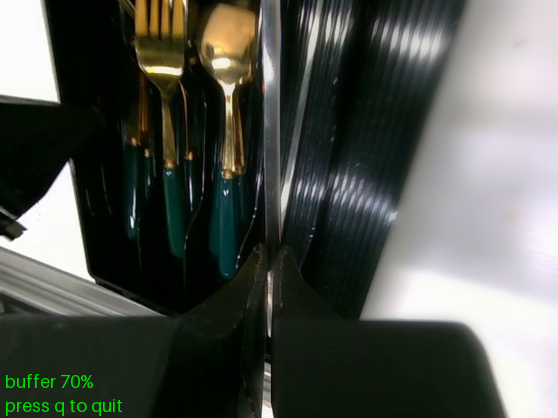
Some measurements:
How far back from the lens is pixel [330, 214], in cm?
About 22.9 cm
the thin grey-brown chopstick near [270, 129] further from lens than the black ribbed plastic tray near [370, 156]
No
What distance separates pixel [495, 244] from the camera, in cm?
About 20.3 cm
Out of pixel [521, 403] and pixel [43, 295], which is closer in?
Pixel [521, 403]
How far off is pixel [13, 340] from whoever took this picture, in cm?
About 3.3 cm
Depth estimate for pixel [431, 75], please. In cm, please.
About 16.2 cm
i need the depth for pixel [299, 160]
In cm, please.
About 22.3 cm
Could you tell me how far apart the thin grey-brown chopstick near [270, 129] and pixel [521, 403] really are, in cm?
About 26.7 cm
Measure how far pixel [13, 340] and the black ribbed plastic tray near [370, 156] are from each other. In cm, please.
About 18.6 cm
